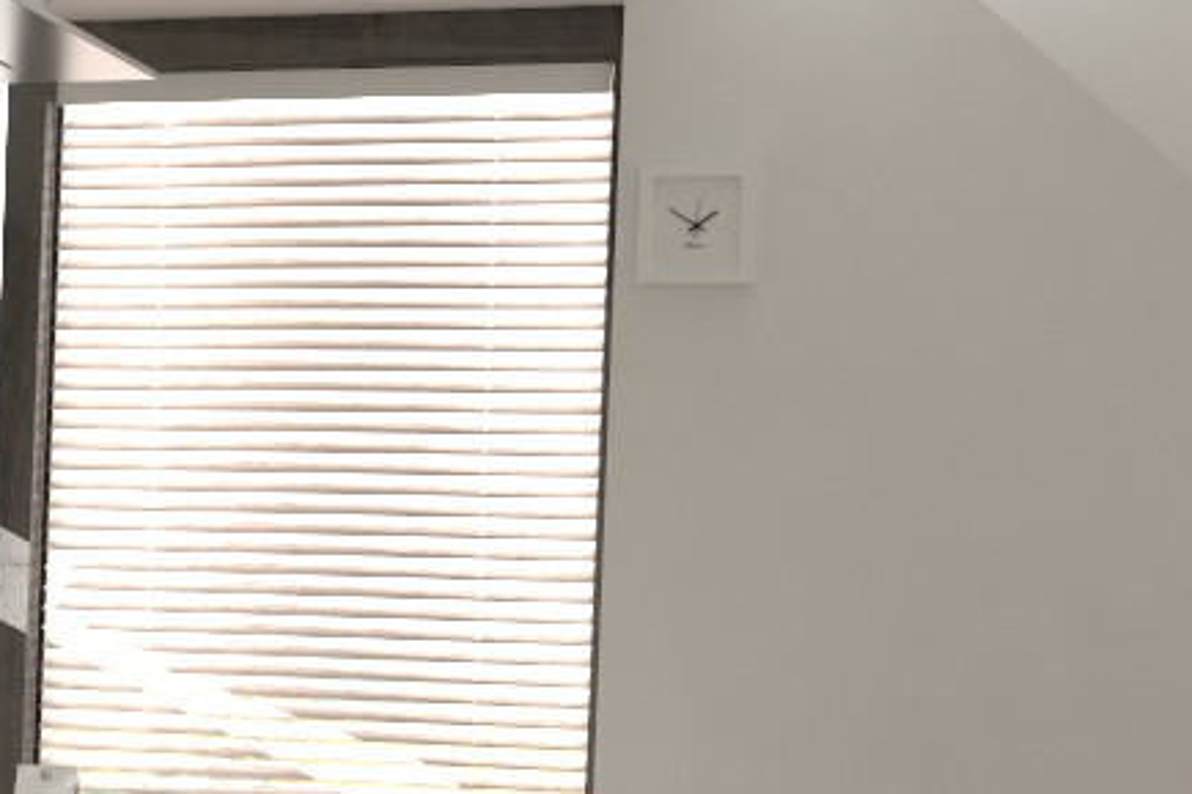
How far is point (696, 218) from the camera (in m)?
3.68
